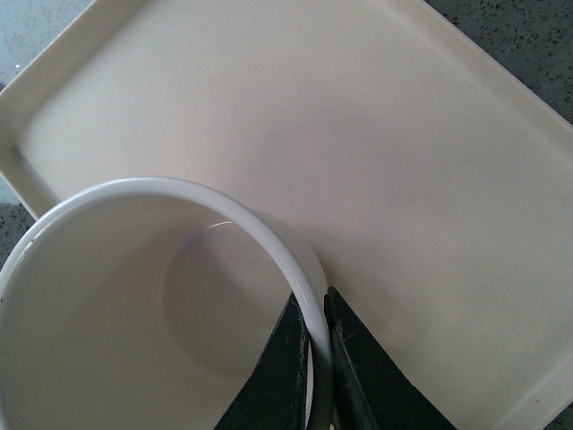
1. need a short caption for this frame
Gripper holding a white cup by its rim over a cream tray.
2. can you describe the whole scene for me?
A white cup fills the lower left, seen from above with its empty inside visible, and two dark gripper jaws pinch its rim. Beneath it is a plain cream tray with a raised edge. The tray sits on a grey speckled surface that shows at the corners.
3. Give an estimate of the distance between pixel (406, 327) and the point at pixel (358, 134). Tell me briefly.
Somewhere around 3.8 inches.
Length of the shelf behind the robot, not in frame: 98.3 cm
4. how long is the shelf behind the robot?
The shelf behind the robot is 98.3 cm long.
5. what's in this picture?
A gripper's dark jaws are closed on the rim of a white cup, above a cream tray on a speckled surface.
